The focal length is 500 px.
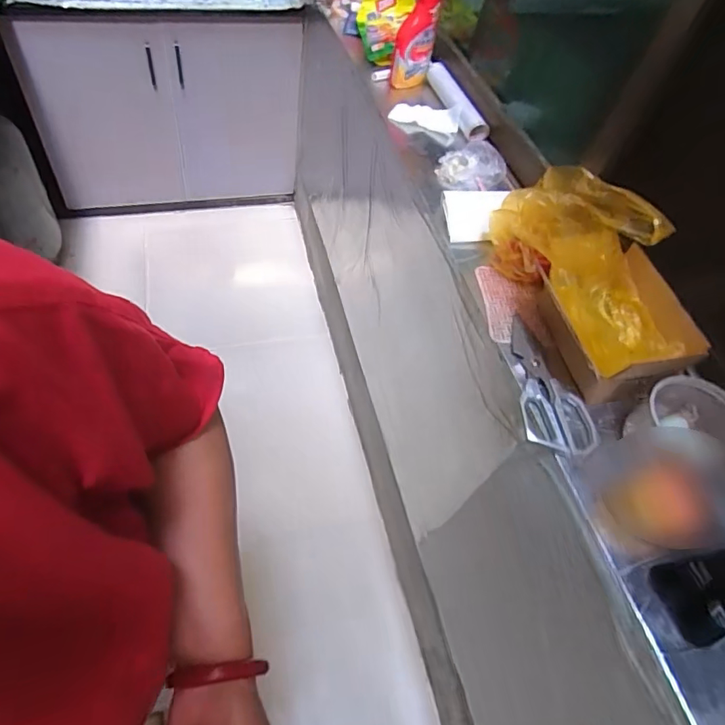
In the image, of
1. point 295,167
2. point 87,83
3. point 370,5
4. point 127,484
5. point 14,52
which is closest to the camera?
point 127,484

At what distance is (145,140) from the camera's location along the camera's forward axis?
1583 mm

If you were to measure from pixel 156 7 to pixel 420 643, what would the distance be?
1.71 m

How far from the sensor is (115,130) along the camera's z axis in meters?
1.52

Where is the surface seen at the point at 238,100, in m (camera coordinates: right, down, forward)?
(-0.405, -0.851, 1.538)

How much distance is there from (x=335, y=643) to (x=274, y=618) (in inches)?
6.01

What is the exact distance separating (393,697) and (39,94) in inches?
72.58

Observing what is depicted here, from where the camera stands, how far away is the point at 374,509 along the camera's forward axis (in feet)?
4.25

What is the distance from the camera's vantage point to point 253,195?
183.8 centimetres

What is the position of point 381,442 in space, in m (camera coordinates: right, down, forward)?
(0.046, 0.207, 1.347)

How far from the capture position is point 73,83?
53.58 inches

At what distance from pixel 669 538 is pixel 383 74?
0.99 meters

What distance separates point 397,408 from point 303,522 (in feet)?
1.22

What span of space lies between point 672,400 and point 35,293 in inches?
26.69

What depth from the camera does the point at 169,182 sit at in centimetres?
173.1

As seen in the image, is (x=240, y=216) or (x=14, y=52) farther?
(x=240, y=216)

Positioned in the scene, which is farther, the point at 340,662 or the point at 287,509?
the point at 287,509

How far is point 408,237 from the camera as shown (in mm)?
1215

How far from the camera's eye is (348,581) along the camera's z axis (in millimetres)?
1243

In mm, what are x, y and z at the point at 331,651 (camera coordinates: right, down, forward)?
(-75, 655, 1191)

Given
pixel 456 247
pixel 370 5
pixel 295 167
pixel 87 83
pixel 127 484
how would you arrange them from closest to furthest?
1. pixel 127 484
2. pixel 456 247
3. pixel 370 5
4. pixel 87 83
5. pixel 295 167

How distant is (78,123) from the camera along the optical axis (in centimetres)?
147.5

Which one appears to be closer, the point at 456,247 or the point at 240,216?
the point at 456,247
